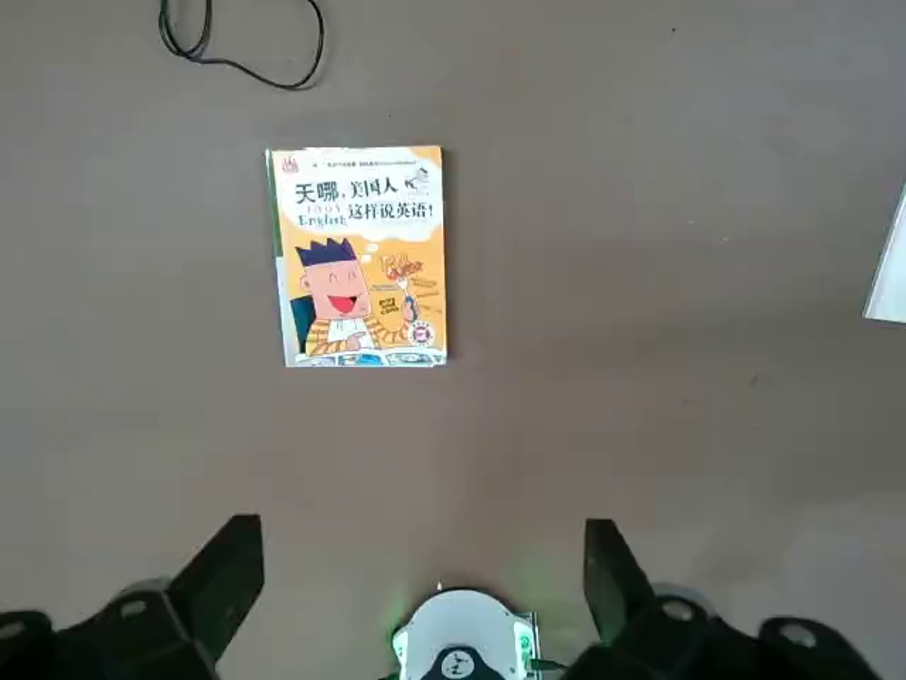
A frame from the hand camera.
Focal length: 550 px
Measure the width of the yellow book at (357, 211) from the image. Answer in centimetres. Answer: ~18.0 cm
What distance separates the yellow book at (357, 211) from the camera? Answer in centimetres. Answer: ~57.0 cm
